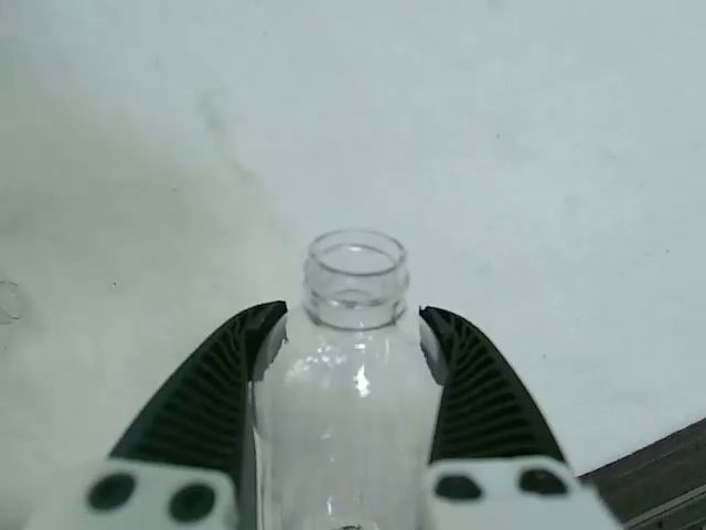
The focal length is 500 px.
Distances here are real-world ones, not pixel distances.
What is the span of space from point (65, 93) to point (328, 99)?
0.11 m

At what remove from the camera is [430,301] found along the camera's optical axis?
9.71 inches

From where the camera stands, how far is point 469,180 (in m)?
0.23

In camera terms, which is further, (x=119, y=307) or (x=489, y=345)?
(x=119, y=307)

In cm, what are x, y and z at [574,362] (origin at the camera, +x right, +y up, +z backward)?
(11.1, -5.1, -26.0)

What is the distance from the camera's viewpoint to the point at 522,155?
231 mm

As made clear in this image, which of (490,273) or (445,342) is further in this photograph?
(490,273)

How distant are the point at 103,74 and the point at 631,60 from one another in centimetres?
23.0

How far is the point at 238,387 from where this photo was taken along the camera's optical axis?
102mm

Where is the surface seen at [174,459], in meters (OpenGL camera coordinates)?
(-0.031, -0.032, -0.083)

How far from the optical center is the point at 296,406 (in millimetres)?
116

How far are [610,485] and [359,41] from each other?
26.3 centimetres

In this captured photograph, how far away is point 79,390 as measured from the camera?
0.25m

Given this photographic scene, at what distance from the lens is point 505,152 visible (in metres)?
0.23

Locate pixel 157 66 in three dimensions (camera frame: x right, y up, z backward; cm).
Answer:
(-8.6, 8.3, -21.0)

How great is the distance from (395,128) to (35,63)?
0.503 ft

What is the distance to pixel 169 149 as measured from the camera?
8.63 inches

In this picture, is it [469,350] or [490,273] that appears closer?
[469,350]

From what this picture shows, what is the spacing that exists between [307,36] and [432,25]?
2.13 inches

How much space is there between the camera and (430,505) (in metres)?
0.07

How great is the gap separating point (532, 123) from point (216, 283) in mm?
164
